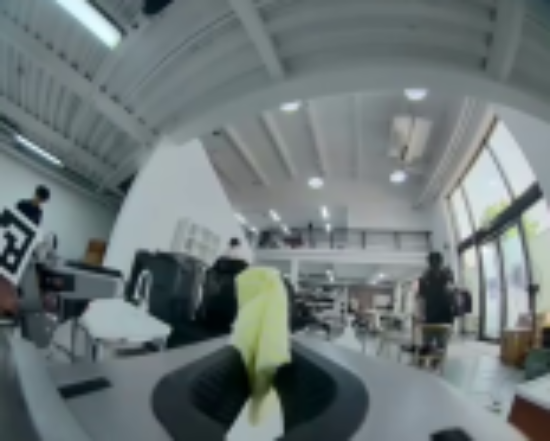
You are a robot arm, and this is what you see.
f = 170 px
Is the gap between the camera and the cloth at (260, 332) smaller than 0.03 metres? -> No.
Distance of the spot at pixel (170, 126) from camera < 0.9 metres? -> No.
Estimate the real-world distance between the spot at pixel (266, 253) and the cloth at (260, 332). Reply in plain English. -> They're about 6.80 metres apart.
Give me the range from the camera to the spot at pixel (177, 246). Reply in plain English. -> Roughly 2.57 metres from the viewpoint.
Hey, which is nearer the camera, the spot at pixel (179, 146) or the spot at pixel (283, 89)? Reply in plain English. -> Pretty sure it's the spot at pixel (283, 89).
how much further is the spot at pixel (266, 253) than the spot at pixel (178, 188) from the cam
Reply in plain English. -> 4.01 metres.
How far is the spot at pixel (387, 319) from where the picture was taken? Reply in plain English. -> The depth is 1.57 metres.
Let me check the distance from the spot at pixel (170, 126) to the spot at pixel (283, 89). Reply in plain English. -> 1.42 metres
